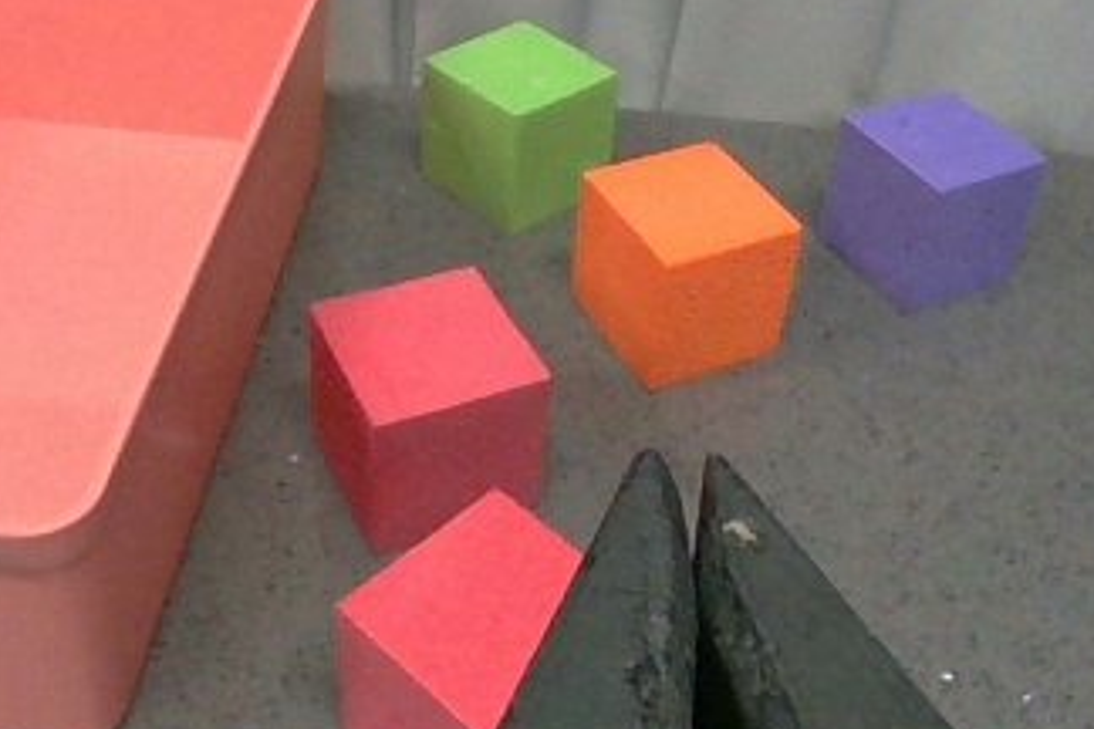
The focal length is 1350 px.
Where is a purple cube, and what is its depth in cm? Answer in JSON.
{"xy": [933, 187], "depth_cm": 52.0}
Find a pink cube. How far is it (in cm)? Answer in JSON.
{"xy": [440, 639], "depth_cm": 33.4}
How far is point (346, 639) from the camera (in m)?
0.346
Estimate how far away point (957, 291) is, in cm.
56.4
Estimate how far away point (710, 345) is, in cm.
50.4
